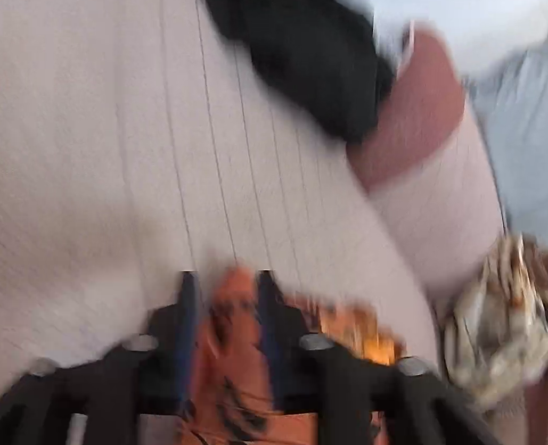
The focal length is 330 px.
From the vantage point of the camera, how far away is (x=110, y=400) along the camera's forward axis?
0.175 ft

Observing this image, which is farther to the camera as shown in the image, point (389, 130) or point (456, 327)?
point (456, 327)

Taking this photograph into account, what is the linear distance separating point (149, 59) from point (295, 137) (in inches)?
6.59

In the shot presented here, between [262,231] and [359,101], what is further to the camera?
[359,101]

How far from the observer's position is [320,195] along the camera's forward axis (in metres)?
0.333

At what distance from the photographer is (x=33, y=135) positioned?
0.399 ft

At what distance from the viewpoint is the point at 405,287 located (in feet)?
1.681

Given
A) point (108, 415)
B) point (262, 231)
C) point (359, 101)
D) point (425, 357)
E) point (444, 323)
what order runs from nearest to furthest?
1. point (108, 415)
2. point (262, 231)
3. point (359, 101)
4. point (425, 357)
5. point (444, 323)

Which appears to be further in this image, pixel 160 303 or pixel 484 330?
pixel 484 330

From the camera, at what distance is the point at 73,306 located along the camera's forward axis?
0.123 m

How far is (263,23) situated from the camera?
0.880 feet

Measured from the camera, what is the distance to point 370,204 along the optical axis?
47.4cm

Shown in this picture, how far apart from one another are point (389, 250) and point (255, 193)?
0.314m

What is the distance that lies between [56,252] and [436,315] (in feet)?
2.528

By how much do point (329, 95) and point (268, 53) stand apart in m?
0.077

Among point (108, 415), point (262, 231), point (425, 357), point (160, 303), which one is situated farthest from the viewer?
point (425, 357)

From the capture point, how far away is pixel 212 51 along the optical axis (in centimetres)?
24.5

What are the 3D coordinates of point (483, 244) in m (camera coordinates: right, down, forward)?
(0.464, 0.057, 0.610)

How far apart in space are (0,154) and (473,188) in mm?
658

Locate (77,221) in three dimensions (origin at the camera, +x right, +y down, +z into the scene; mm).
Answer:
(-92, 1, 134)

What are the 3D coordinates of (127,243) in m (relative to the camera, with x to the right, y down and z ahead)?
(-0.074, 0.012, 0.154)

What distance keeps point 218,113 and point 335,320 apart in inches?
6.57

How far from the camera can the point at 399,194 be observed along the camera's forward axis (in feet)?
1.669
